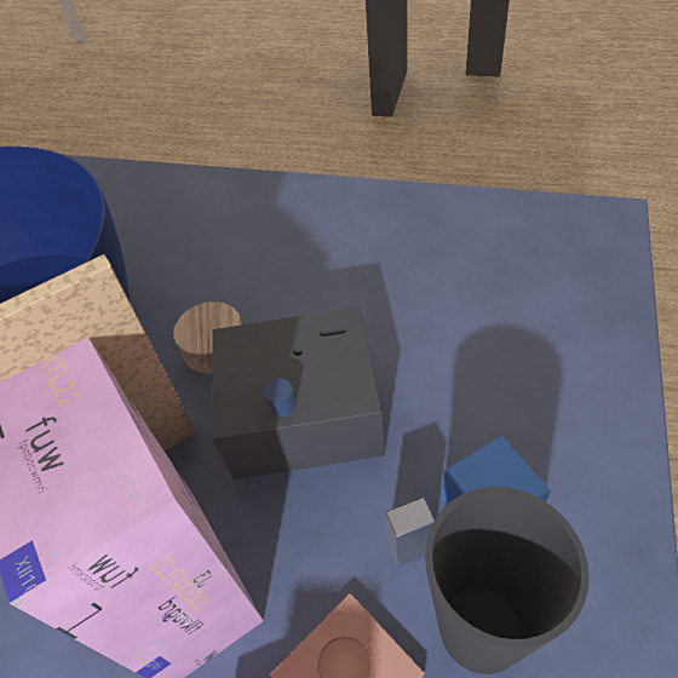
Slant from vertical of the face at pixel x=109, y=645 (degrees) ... 0
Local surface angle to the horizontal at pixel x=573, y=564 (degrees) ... 84
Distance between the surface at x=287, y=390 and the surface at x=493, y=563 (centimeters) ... 15
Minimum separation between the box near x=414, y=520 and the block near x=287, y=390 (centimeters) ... 6
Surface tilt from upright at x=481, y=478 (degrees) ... 90
